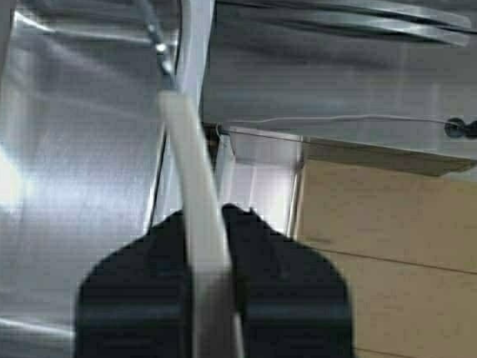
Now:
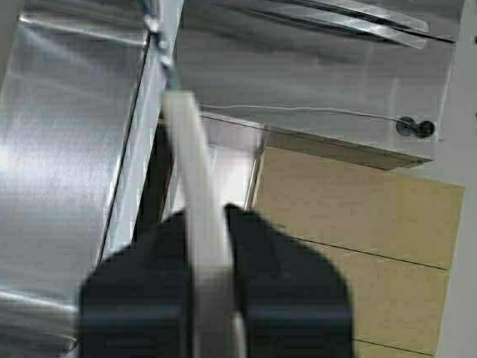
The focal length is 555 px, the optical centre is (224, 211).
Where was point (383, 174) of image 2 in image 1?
[432, 181]
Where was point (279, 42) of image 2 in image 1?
[313, 51]
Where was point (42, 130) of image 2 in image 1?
[71, 148]
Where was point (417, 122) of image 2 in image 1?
[467, 122]
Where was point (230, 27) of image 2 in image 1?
[262, 40]
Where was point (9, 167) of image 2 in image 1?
[38, 188]
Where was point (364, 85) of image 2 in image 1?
[405, 89]
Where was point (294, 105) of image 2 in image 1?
[333, 115]
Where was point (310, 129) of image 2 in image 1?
[352, 138]
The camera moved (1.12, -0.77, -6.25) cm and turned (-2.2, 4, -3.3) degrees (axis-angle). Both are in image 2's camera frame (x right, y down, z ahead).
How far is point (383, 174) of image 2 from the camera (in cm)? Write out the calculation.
Same point in image 1: (432, 181)
Lens distortion: small
Without the rotation = (432, 181) rotated by (2.2, -4, 3.3) degrees = (391, 171)
Disparity in x = 391 - 383 = 8 px, too small to triangulate
Depth: about 192.1 cm
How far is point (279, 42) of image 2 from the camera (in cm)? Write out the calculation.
Same point in image 1: (313, 51)
Lens distortion: small
Without the rotation = (313, 51) rotated by (2.2, -4, 3.3) degrees = (284, 34)
Disparity in y = 34 - 42 = -8 px, too small to triangulate
Depth: about 188.0 cm
